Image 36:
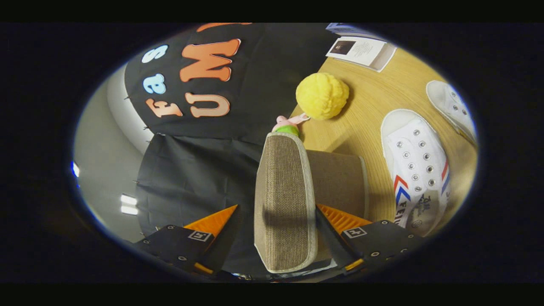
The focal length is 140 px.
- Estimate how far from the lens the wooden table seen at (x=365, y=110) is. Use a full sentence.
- The wooden table seen at (x=365, y=110) lies at roughly 21.0 cm from the camera.
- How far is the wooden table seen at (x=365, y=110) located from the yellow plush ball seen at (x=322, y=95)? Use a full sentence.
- The estimated distance from the yellow plush ball seen at (x=322, y=95) to the wooden table seen at (x=365, y=110) is 9.3 cm.
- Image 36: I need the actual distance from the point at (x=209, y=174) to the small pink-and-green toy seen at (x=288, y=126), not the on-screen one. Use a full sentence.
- The estimated distance from the small pink-and-green toy seen at (x=288, y=126) to the point at (x=209, y=174) is 81.6 cm.
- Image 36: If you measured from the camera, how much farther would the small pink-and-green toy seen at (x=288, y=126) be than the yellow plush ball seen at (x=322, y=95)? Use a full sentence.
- The range offset of the small pink-and-green toy seen at (x=288, y=126) beyond the yellow plush ball seen at (x=322, y=95) is 27.2 cm.
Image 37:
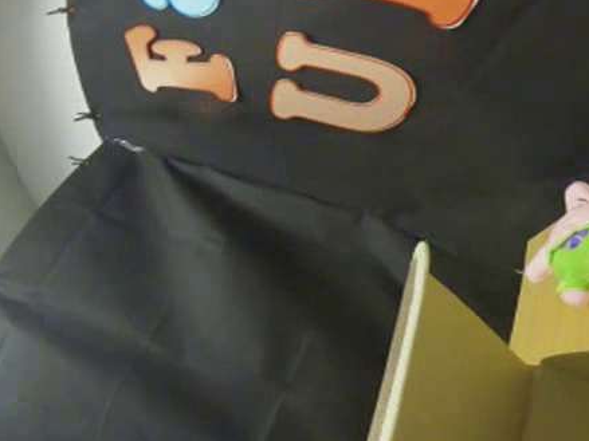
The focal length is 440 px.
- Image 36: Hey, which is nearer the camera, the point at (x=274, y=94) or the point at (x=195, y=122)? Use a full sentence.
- Between the point at (x=274, y=94) and the point at (x=195, y=122), the one more in the foreground is the point at (x=274, y=94).
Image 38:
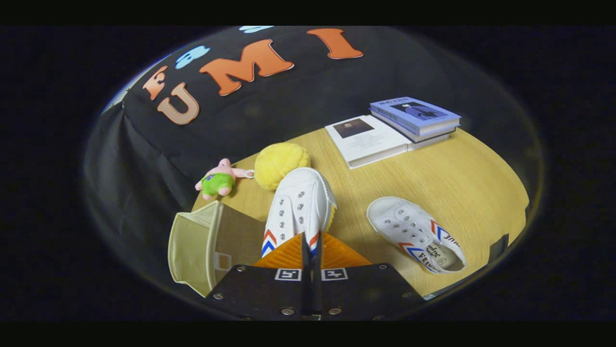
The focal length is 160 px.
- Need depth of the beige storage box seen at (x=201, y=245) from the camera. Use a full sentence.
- The beige storage box seen at (x=201, y=245) sits 27.5 cm from the camera.
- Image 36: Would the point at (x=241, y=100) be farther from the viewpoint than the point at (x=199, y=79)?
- yes
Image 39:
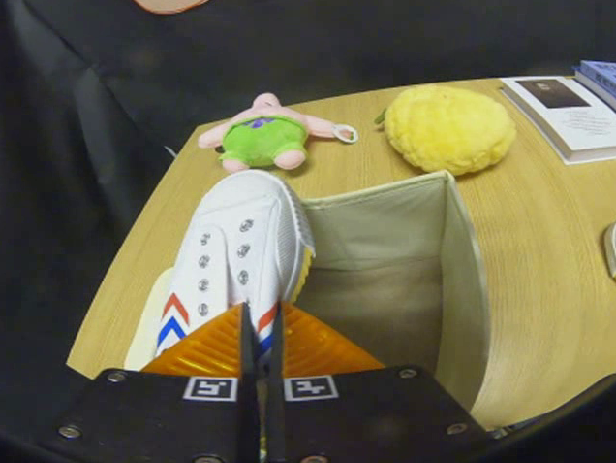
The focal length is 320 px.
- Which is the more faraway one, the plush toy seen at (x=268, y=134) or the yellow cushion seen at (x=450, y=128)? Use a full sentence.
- Comparing the plush toy seen at (x=268, y=134) with the yellow cushion seen at (x=450, y=128), the object at greater depth is the plush toy.
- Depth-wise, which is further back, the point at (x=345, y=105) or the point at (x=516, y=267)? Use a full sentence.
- As for the point at (x=345, y=105) and the point at (x=516, y=267), the farther away is the point at (x=345, y=105).
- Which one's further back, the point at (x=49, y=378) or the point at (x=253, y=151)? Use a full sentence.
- Checking the point at (x=49, y=378) against the point at (x=253, y=151), the farther from the camera turns out to be the point at (x=49, y=378).
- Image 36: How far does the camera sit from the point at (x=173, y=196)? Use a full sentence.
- The estimated depth of the point at (x=173, y=196) from the camera is 82.5 cm.
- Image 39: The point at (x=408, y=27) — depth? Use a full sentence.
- The camera is separated from the point at (x=408, y=27) by 52.9 cm.
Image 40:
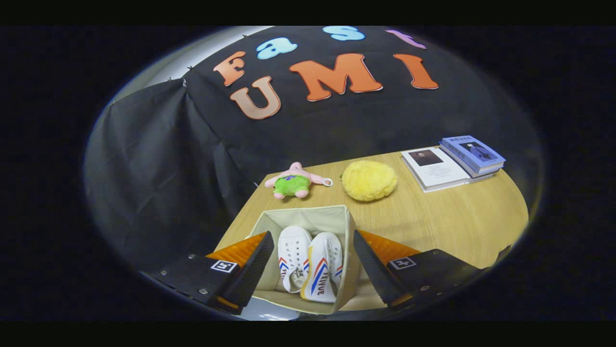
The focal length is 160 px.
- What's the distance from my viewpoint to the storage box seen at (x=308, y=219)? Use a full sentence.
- The z-distance from the camera to the storage box seen at (x=308, y=219) is 31.4 cm.
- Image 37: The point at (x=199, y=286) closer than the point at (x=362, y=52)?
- no
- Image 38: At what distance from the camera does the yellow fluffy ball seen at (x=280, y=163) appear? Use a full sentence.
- The scene depth at the yellow fluffy ball seen at (x=280, y=163) is 35.0 cm.
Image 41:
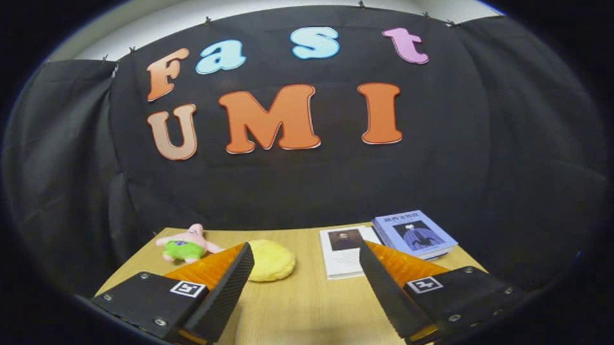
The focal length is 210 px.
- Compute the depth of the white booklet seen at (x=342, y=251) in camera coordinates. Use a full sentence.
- The range from the camera to the white booklet seen at (x=342, y=251) is 58.6 cm.
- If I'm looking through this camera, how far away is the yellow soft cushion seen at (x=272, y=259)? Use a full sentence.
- From the lens, the yellow soft cushion seen at (x=272, y=259) is about 46.8 cm away.
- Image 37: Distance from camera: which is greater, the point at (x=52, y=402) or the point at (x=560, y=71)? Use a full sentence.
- Of the point at (x=52, y=402) and the point at (x=560, y=71), the one sitting further away is the point at (x=52, y=402).
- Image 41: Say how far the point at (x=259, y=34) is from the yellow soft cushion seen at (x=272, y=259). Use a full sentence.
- The distance of the point at (x=259, y=34) from the yellow soft cushion seen at (x=272, y=259) is about 90.5 cm.
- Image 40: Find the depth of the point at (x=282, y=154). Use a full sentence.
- The estimated depth of the point at (x=282, y=154) from the camera is 89.9 cm.
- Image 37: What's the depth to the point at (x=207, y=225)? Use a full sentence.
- Seen from the camera, the point at (x=207, y=225) lies at a depth of 110.7 cm.
